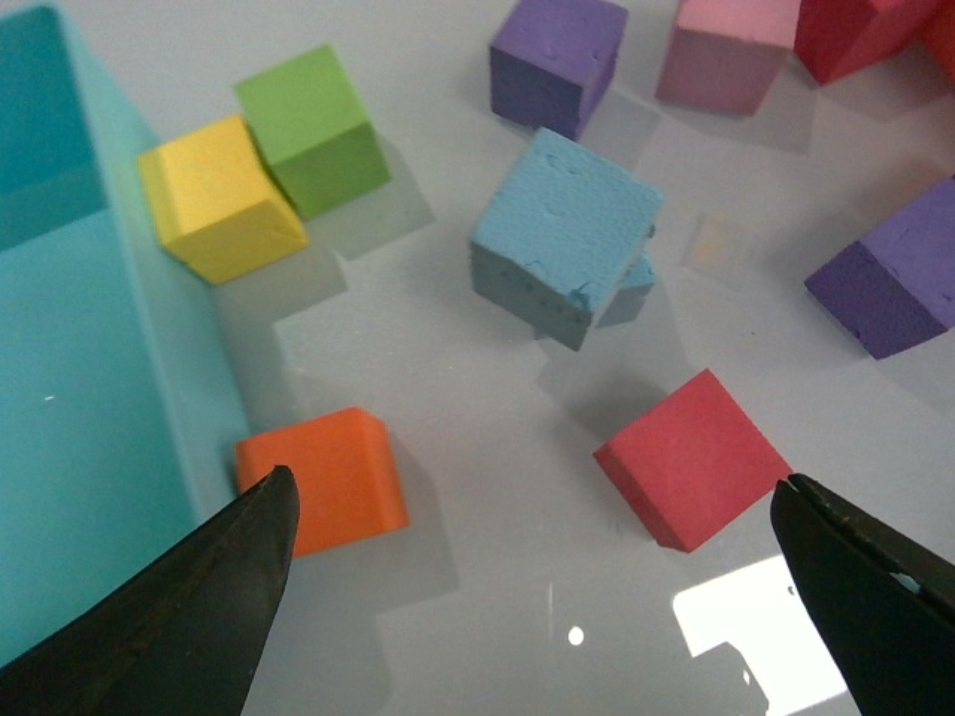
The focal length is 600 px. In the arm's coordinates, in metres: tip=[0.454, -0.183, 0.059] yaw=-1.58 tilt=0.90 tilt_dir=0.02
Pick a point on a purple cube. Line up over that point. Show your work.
Purple cube: at (555, 48)
Spot straight below the gripper: (502, 563)
Gap right in the image ≈ 0.029 m
Gap up in the image ≈ 0.269 m
Image right, in the arm's axes = (cos(yaw), sin(yaw)) = (cos(-1.58), sin(-1.58)) = (-0.009, -1.000)
Image up, in the arm's axes = (-sin(yaw), cos(yaw)) = (1.000, -0.009)
Move = gap right × image right + gap up × image up = 0.029 × (-0.009, -1.000) + 0.269 × (1.000, -0.009) = (0.269, -0.031) m
New position = tip + move = (0.454, -0.183) + (0.269, -0.031) = (0.723, -0.214) m
Length of the move = √(0.269² + (-0.031)²) = 0.271 m
Lined up before the move (within 0.02 m)? 0.271 ≥ 0.02, so no
